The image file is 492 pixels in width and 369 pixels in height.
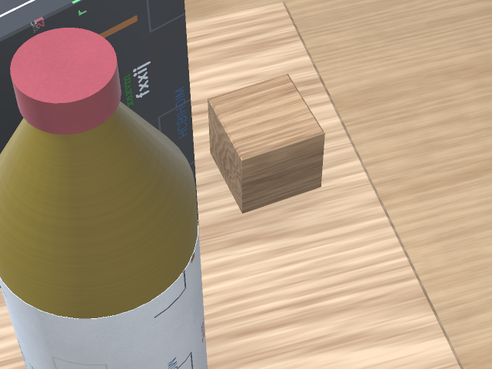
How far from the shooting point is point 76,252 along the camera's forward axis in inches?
13.31

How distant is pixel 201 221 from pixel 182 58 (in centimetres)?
11.2

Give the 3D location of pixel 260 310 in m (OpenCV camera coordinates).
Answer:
(0.007, 0.055, 0.496)

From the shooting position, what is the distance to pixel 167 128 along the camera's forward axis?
18.10 inches

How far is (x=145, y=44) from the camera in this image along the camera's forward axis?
41.8cm

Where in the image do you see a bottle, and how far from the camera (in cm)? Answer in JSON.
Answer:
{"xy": [95, 220], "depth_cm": 33.5}

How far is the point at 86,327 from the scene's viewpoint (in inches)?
14.21

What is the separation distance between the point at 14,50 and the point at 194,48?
0.23 meters

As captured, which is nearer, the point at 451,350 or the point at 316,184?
the point at 451,350

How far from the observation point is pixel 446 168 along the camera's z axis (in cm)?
140.7

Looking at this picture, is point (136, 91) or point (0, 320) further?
point (0, 320)

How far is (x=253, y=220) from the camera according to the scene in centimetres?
52.7

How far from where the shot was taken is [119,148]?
1.092 ft

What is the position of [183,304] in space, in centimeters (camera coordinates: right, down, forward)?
(-2.1, 4.0, 38.1)

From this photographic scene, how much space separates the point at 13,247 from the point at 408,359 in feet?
0.67

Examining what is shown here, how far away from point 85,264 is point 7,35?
0.09 m

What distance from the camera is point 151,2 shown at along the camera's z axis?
40.5 centimetres

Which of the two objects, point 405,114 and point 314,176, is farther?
point 405,114
